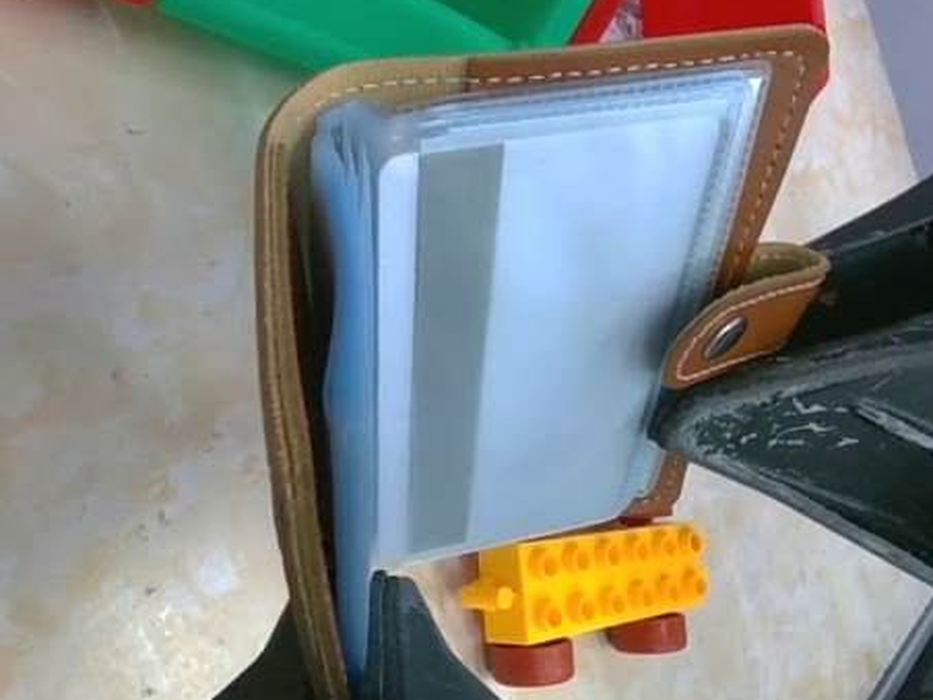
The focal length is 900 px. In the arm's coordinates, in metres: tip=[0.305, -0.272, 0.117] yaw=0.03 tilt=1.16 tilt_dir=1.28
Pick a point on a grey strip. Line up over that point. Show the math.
Grey strip: pixel (459, 174)
Spot straight below the gripper: (131, 618)
Error right in the picture ≈ -0.016 m (measured parallel to the ground, though from here the point appears right of the landing spot)
Error up in the picture ≈ 0.052 m
Picture right, in the arm's axes = (cos(yaw), sin(yaw)) = (cos(0.03), sin(0.03)) = (1.000, 0.030)
Picture up, in the arm's axes = (-sin(yaw), cos(yaw)) = (-0.030, 1.000)
Move = error right * picture right + error up * picture up = -0.016 * (1.000, 0.030) + 0.052 * (-0.030, 1.000) = (-0.018, 0.052) m
Target = tip + move = (0.305, -0.272) + (-0.018, 0.052) = (0.287, -0.220) m
Distance to move = sqrt((-0.018)^2 + 0.052^2) = 0.055 m
Lined up before the move (within 0.02 m)? 0.055 >= 0.02, so no
